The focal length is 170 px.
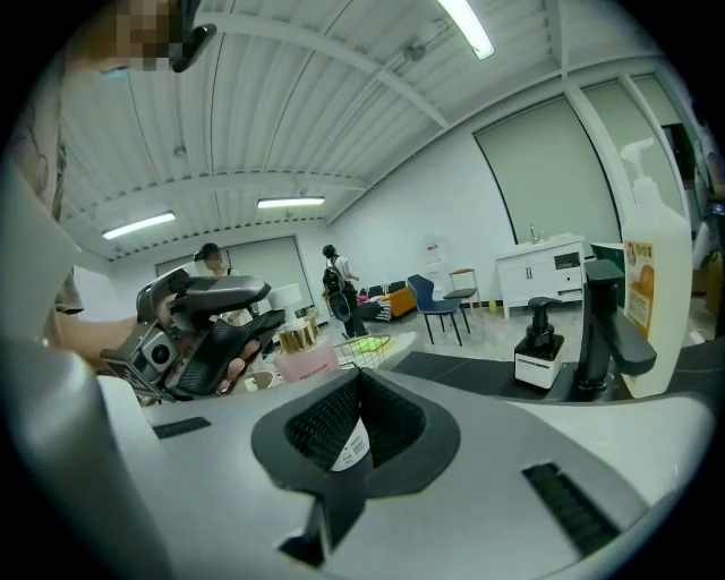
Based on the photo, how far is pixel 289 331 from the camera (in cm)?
17.3

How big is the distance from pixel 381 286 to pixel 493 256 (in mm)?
2314

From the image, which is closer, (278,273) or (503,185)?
(503,185)

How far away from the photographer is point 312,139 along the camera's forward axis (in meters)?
1.85

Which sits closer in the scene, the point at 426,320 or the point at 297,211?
the point at 426,320

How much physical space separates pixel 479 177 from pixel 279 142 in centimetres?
278.0

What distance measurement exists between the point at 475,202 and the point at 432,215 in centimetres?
72.7

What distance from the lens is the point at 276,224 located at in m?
3.98

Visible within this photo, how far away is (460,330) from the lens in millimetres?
1942

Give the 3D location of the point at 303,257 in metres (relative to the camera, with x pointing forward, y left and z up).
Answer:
(4.371, 1.571, 0.723)

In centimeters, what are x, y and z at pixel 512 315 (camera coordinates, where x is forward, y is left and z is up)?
(170.8, -186.9, -38.1)

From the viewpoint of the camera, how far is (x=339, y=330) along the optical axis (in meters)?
3.44

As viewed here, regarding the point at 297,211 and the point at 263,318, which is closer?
the point at 263,318

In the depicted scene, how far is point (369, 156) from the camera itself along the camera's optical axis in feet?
8.52

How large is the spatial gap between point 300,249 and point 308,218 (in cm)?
93.3

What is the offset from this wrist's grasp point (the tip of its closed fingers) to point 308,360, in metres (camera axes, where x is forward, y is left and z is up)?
(0.068, 0.052, -0.031)

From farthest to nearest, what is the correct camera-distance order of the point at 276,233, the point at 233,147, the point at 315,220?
1. the point at 315,220
2. the point at 276,233
3. the point at 233,147

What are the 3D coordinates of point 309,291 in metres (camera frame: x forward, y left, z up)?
(4.469, 1.406, -0.181)

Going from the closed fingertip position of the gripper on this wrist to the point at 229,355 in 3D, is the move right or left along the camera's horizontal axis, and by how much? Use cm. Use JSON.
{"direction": "left", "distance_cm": 11.2}

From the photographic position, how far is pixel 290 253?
425.9 centimetres

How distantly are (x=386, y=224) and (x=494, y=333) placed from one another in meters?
2.69

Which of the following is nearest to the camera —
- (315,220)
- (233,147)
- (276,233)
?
(233,147)

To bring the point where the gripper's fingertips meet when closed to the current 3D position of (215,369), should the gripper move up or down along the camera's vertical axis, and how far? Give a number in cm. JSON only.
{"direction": "down", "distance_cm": 2.0}

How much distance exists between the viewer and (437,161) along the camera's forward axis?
2300 mm

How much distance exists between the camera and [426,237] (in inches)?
104.68

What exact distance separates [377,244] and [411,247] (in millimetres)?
855

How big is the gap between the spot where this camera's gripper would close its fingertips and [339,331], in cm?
340.2
